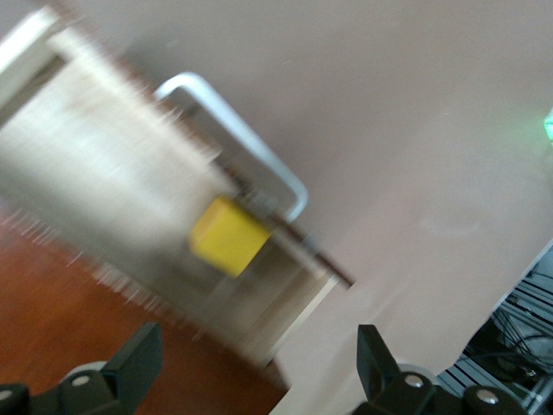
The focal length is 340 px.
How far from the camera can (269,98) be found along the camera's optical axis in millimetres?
447

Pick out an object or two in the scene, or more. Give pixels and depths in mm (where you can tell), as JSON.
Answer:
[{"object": "block", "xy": [230, 236], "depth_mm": 323}, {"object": "tray", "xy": [95, 173], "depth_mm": 311}, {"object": "handle", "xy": [251, 137]}]

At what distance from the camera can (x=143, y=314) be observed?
0.245 meters

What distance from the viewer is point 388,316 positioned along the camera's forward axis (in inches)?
24.52

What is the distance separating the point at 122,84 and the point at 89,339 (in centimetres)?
19.9

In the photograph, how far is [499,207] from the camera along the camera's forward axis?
656mm

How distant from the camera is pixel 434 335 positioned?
2.242 feet

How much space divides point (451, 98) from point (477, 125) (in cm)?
8.0

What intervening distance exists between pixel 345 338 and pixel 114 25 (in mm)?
576

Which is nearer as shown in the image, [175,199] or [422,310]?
[175,199]

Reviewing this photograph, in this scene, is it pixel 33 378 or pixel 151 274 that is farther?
pixel 151 274

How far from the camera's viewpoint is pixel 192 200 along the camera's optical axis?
0.348 metres

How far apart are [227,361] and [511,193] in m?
0.649

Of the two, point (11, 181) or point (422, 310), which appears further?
point (422, 310)

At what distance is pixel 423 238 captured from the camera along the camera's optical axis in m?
0.605

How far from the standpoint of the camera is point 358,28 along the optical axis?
465mm

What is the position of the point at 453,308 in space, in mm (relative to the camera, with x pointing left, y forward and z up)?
(-357, 683, -199)

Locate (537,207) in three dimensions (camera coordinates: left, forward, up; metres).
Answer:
(-0.544, 0.697, 0.007)
